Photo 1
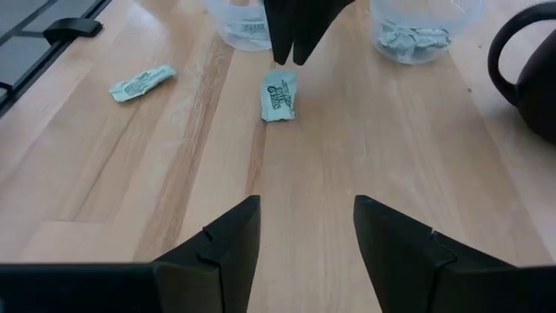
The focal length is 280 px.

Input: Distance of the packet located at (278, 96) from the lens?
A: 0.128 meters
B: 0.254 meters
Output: B
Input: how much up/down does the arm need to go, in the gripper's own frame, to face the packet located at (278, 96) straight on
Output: up by 0.019 meters
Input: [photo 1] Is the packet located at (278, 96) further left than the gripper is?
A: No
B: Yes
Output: B
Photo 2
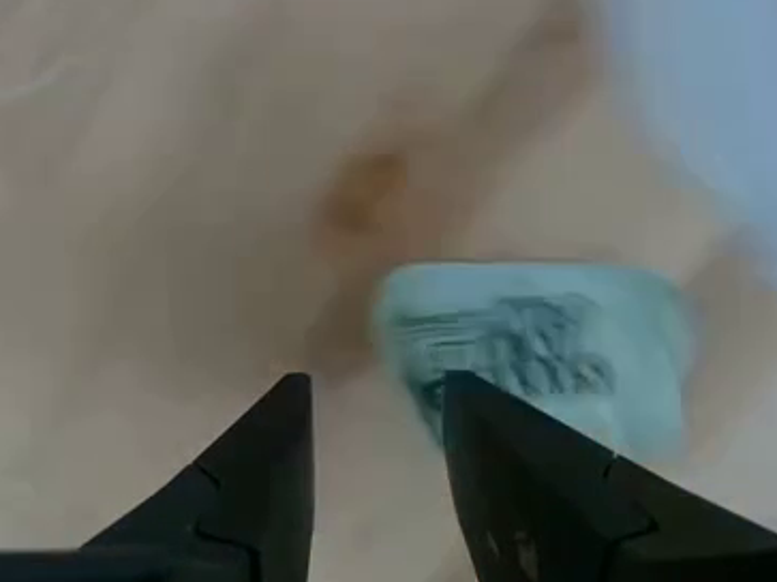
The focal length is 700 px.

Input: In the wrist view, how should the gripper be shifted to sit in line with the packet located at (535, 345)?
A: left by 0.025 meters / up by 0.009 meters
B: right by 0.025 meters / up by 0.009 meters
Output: B
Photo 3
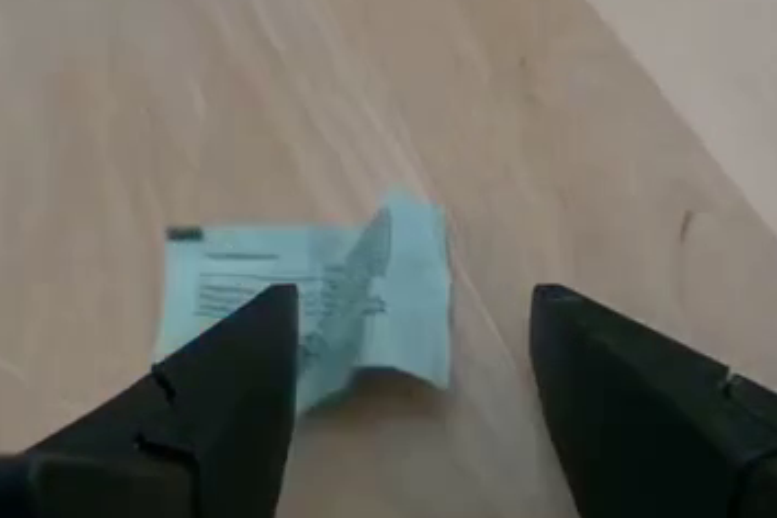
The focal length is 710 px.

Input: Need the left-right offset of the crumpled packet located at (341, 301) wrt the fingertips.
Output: left by 0.011 meters
